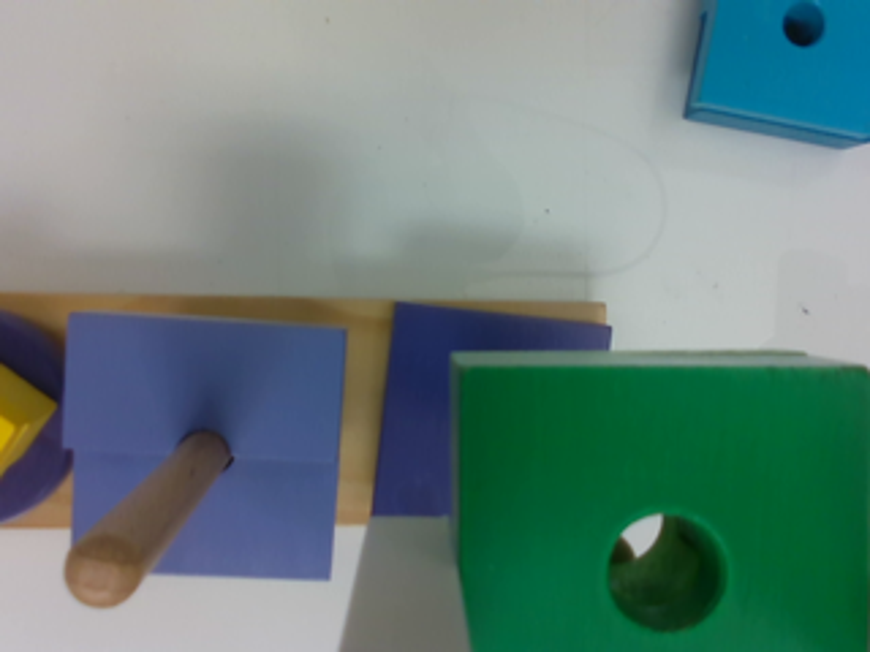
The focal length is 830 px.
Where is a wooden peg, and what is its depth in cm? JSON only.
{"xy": [142, 522], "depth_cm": 15.9}
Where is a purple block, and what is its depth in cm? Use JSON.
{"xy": [422, 408], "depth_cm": 29.9}
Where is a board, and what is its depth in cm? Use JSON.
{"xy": [362, 408], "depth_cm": 30.9}
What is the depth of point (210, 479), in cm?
21.1
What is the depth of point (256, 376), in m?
0.237
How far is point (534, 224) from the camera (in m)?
0.329
